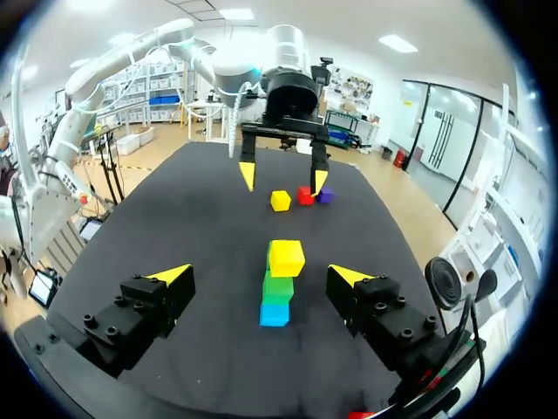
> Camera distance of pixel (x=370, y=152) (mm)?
4030
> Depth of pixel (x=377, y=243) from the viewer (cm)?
33
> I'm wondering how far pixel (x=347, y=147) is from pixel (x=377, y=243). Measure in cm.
411
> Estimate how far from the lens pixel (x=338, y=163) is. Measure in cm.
67
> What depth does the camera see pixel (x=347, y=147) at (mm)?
3850
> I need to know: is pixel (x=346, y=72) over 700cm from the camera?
nope
